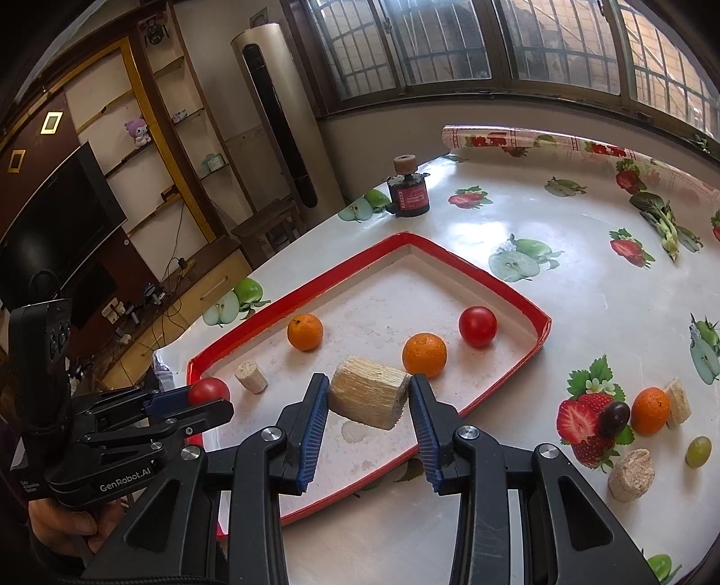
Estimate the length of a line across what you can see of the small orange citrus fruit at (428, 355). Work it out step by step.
Real span ≈ 3.3 cm
Opposite edges: (402, 349), (446, 359)
Apparent span = √((446 - 402)² + (359 - 349)²) = 45 px
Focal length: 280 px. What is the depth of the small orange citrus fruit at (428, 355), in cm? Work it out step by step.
Distance from the camera = focal length · real span / apparent span = 280 · 3.3 / 45 = 20.5 cm
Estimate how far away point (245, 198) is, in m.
1.784
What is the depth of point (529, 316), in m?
0.202
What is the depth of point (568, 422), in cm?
15.1
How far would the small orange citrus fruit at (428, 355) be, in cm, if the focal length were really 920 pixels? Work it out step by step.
Distance from the camera = focal length · real span / apparent span = 920 · 3.3 / 45 = 67.5 cm
